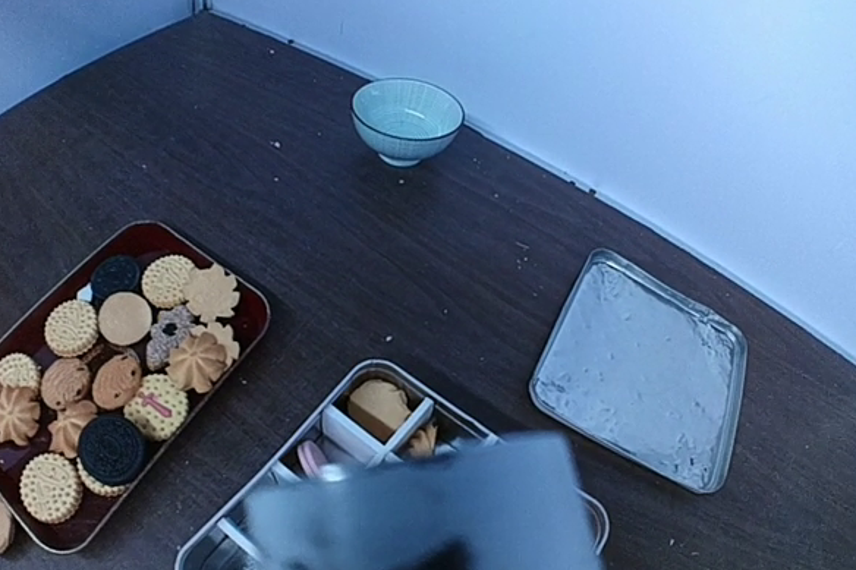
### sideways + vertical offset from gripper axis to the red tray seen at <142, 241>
10.7 in to the left; 1.4 in down

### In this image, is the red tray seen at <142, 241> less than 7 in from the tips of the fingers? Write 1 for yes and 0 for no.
0

